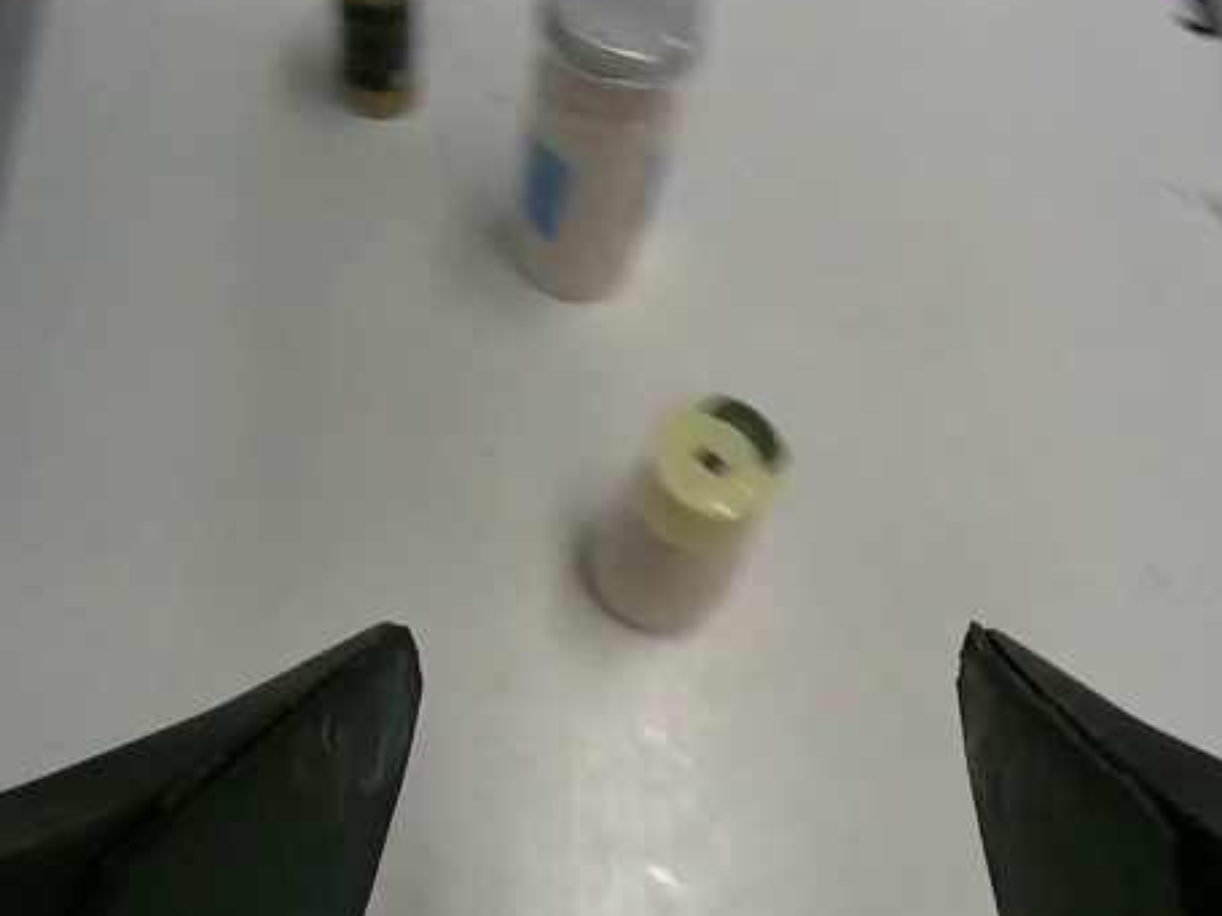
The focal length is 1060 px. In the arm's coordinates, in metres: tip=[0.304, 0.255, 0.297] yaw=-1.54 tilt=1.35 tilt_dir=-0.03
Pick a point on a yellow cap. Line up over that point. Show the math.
Yellow cap: at (715, 466)
Going straight down, the gripper lands at: (502, 896)
Offset right in the image ≈ 0.048 m
Offset up in the image ≈ 0.129 m
Image right, in the arm's axes = (cos(yaw), sin(yaw)) = (cos(-1.54), sin(-1.54)) = (0.031, -1.000)
Image up, in the arm's axes = (-sin(yaw), cos(yaw)) = (1.000, 0.031)
Move = offset right * image right + offset up * image up = 0.048 * (0.031, -1.000) + 0.129 * (1.000, 0.031) = (0.130, -0.044) m
Target = tip + move = (0.304, 0.255) + (0.130, -0.044) = (0.434, 0.211) m
Distance to move = sqrt(0.130^2 + (-0.044)^2) = 0.137 m
Lined up to begin with (within 0.02 m)? 0.137 >= 0.02, so no
